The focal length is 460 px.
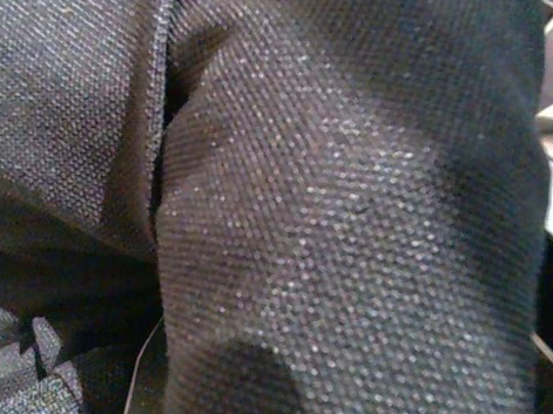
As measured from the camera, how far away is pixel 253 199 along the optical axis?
2.75 inches

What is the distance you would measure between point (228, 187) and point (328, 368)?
1.21 inches

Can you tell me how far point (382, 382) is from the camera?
0.204ft

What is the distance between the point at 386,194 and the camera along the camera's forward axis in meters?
0.07

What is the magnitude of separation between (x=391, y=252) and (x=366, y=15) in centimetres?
3.7

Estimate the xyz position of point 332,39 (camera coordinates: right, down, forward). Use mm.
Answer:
(9, -27, 73)

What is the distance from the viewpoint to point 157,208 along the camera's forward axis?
0.08 m

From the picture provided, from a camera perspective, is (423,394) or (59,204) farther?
(59,204)

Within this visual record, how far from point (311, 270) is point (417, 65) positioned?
35 millimetres

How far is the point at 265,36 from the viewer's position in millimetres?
75

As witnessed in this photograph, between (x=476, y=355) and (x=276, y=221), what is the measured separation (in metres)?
0.03

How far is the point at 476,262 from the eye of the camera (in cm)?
6.8

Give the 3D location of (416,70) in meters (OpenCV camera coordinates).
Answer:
(0.021, -0.021, 0.070)

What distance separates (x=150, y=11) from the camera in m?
0.08

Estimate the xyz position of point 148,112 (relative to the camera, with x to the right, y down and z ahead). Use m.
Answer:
(-0.023, -0.017, 0.080)

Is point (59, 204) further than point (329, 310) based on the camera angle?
Yes

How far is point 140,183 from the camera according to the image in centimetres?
8.3

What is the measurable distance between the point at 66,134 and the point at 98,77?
12 millimetres

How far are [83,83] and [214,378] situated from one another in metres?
0.06

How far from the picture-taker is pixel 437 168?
6.7 cm
